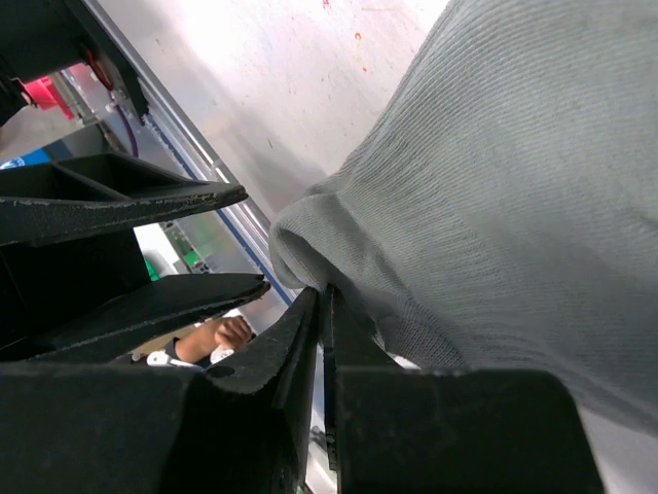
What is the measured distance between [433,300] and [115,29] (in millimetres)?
288

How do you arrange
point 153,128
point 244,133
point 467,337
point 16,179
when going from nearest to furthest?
point 467,337 < point 16,179 < point 244,133 < point 153,128

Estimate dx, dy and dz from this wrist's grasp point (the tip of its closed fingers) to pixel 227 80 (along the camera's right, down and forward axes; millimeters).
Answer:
(-40, -87, 18)

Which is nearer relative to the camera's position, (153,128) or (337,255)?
(337,255)

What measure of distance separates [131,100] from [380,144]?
293mm

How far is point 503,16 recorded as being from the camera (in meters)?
0.060

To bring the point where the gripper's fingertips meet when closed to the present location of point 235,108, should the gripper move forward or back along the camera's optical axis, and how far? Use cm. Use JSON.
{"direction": "forward", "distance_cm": 2.9}

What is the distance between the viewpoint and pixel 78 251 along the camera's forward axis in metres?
0.167

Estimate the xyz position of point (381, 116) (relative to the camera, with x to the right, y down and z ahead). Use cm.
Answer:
(1.0, -3.0, 9.4)

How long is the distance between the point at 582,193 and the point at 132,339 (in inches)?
5.32

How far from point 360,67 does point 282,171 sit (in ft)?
0.290

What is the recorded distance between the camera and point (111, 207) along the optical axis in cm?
12.4

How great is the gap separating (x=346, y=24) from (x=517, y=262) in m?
0.065

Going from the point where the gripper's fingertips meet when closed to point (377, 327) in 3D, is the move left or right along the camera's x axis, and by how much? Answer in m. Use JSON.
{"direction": "right", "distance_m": 0.020}

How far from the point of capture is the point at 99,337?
0.434ft

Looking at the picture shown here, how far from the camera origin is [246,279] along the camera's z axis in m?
0.153

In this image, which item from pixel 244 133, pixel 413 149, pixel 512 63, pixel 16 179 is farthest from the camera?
pixel 244 133

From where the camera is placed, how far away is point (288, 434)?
75mm

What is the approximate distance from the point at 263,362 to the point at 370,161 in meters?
0.057

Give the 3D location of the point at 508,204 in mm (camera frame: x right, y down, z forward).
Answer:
(34, -8, 79)

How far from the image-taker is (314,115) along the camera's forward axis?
12.8cm

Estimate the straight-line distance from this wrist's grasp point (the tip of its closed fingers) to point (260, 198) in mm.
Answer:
99

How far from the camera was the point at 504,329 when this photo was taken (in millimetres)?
104

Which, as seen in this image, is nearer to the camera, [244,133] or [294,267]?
[294,267]

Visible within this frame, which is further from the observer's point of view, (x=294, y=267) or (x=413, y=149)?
(x=294, y=267)

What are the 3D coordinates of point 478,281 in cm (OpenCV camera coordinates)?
(3.5, 0.9, 10.0)

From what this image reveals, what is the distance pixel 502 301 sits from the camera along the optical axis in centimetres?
9.8
